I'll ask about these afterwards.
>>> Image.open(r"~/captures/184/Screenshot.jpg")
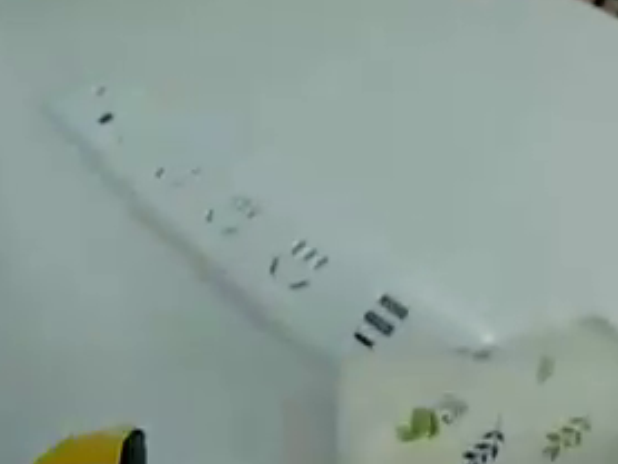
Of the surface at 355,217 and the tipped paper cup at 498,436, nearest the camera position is the tipped paper cup at 498,436.
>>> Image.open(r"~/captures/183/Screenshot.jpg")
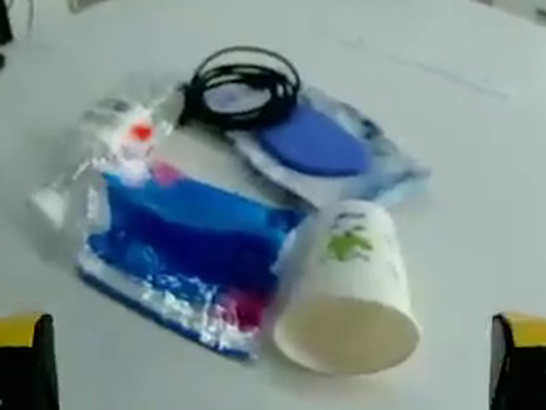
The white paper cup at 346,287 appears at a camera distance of 15.9 cm.
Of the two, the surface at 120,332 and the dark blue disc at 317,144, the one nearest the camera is the surface at 120,332.
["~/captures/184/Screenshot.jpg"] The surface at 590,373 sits 10.1 cm from the camera.
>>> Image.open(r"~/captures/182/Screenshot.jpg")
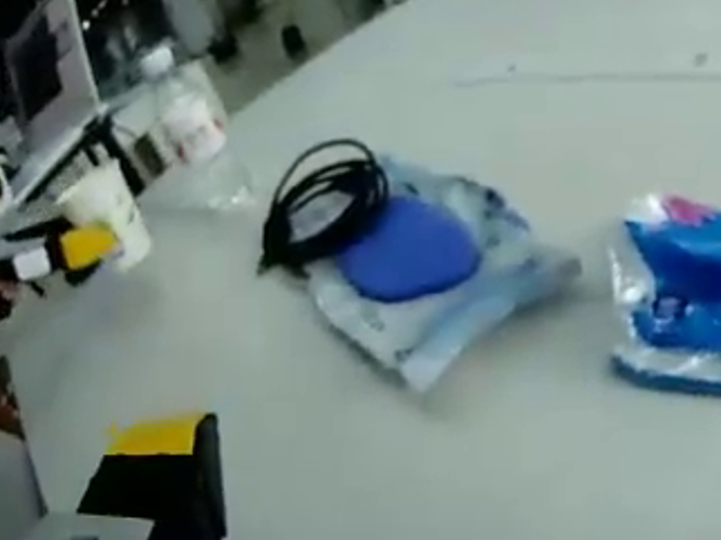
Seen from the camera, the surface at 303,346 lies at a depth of 28.5 cm.
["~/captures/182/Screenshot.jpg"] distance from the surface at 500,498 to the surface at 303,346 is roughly 15.2 cm
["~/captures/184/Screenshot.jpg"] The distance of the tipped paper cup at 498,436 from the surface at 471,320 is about 8.7 cm.
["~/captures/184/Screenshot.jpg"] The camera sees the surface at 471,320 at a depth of 18.2 cm.
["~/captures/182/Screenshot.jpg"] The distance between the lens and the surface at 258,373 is 28.4 cm.
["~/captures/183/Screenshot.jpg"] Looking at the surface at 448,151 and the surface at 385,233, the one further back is the surface at 448,151.
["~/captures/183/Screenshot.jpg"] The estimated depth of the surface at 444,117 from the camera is 37.8 cm.
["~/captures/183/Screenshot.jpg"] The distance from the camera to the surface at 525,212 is 28.1 cm.
